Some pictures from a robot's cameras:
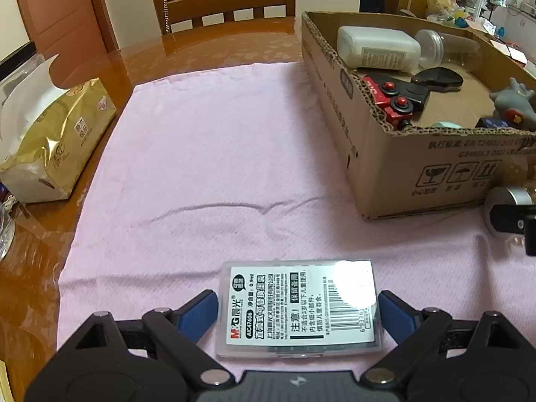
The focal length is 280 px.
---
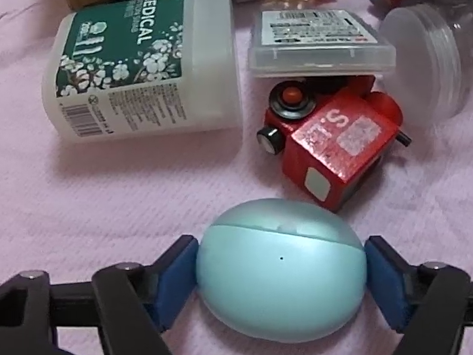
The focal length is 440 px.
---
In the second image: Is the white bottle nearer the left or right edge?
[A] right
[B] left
B

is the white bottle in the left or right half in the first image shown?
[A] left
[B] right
B

